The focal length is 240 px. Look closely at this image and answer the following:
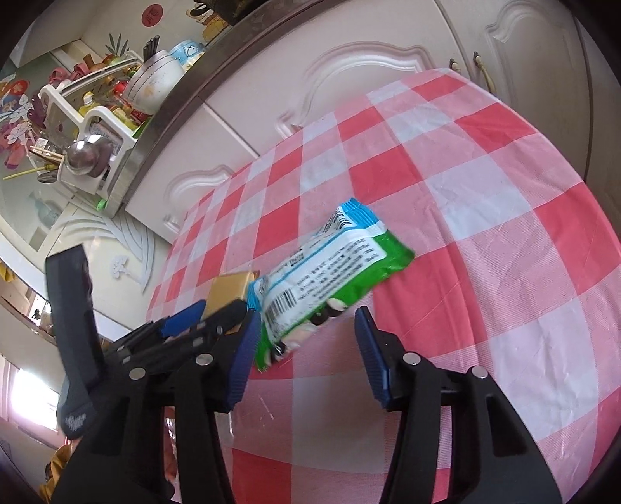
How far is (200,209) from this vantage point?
0.451 meters

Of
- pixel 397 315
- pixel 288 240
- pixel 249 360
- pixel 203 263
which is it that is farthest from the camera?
pixel 203 263

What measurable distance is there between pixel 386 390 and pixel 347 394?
5.5 centimetres

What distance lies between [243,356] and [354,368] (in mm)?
61

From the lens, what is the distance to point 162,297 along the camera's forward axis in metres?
0.351

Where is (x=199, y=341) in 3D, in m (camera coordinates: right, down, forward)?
(-0.065, 0.054, 0.126)

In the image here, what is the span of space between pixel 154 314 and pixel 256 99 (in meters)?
0.399

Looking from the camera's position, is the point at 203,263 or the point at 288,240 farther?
the point at 203,263

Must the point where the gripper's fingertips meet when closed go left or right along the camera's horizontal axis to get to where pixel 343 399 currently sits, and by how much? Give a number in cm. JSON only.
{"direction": "right", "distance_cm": 1.8}

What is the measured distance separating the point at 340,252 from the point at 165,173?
470 millimetres

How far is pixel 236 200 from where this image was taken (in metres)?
0.339

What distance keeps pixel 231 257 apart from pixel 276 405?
0.172 meters

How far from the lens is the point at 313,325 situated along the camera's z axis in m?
0.138

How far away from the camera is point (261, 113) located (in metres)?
0.340

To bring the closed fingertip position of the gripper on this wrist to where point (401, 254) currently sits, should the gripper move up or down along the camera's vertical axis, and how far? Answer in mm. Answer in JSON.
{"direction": "up", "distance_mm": 36}

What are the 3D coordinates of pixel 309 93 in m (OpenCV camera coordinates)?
(0.003, -0.249, 0.312)

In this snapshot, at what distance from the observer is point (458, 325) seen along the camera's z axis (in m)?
0.092

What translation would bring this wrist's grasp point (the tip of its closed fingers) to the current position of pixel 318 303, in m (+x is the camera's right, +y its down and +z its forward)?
(0.006, -0.007, 0.006)

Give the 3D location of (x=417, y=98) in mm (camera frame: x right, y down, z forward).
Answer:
(124, -173, 205)

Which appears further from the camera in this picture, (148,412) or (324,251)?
(324,251)

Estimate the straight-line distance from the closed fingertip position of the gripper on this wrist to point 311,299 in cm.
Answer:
1.2

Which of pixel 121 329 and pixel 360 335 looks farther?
pixel 121 329

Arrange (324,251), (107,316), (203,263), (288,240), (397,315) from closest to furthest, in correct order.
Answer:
(397,315) < (324,251) < (288,240) < (203,263) < (107,316)

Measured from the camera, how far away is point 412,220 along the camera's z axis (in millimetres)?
139

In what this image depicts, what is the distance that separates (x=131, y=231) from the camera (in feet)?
1.899

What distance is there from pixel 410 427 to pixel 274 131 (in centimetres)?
41.9

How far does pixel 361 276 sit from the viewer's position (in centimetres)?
12.7
